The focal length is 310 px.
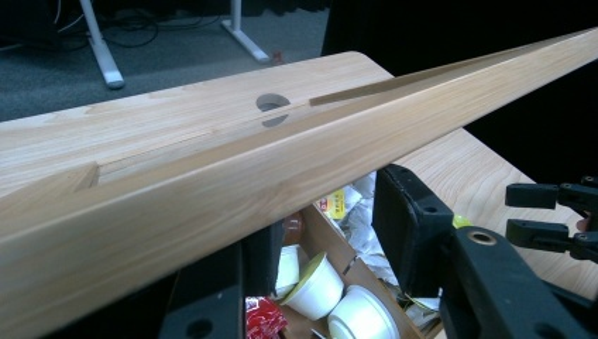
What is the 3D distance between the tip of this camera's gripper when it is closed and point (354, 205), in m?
0.163

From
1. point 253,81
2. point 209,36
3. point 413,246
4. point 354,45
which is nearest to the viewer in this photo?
point 413,246

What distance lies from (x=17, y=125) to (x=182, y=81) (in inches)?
49.59

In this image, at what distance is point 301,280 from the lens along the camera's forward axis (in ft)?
0.748

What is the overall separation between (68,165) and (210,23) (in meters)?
1.929

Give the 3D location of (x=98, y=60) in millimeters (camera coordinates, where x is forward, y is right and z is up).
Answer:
(1460, -962, 525)

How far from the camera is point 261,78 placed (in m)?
0.476

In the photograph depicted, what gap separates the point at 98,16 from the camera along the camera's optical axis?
1771 millimetres

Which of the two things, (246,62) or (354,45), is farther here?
(246,62)

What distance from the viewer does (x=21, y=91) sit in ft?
4.312

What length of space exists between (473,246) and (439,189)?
0.344 m

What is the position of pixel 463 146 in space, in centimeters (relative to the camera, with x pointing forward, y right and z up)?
(45.0, 24.6, 3.4)

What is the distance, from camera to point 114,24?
175.5cm

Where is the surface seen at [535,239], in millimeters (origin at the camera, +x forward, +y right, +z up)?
(244, 192, -57)

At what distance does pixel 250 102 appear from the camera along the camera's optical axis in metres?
0.432

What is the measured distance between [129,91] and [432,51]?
128.6 centimetres

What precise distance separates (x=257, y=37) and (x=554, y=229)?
1955 millimetres

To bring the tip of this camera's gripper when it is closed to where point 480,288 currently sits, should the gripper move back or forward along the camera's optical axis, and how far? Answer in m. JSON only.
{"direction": "back", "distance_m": 0.056}

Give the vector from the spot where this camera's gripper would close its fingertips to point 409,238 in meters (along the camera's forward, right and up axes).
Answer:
(-0.037, 0.017, -0.010)

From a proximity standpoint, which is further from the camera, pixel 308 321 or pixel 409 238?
pixel 308 321

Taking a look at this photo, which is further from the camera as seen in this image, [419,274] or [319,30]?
[319,30]

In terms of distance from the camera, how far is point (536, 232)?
0.242 m

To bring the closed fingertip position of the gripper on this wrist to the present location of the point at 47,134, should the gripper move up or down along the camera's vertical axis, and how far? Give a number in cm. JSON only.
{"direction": "up", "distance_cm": 4.4}

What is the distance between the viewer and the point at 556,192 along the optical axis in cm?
27.8

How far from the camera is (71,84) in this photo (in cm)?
139.8

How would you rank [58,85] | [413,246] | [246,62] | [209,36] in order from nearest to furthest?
1. [413,246]
2. [58,85]
3. [246,62]
4. [209,36]

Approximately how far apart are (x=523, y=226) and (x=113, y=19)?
7.268 feet
